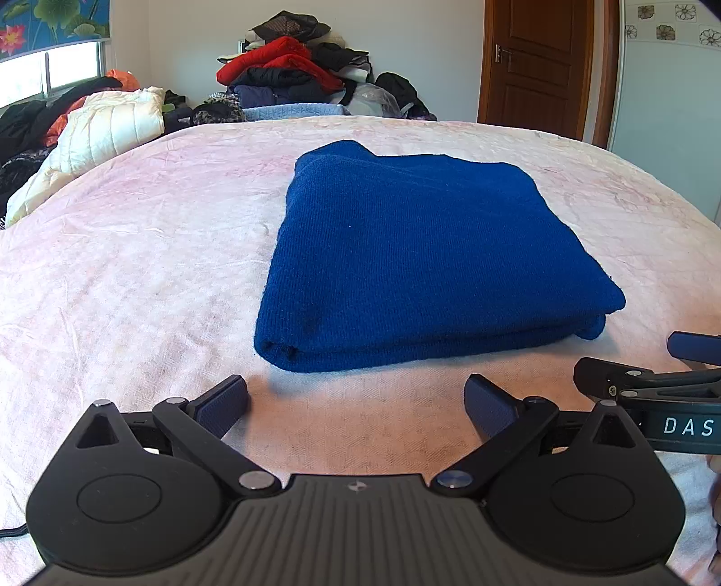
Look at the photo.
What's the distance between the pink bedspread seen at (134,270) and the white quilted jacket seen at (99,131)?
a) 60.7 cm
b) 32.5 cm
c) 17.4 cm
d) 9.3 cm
a)

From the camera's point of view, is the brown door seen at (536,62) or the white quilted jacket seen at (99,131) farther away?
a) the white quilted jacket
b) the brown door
b)

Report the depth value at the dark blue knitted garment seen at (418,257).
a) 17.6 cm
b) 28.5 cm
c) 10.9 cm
a)

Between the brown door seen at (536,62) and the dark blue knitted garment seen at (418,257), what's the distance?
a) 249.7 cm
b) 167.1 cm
a)

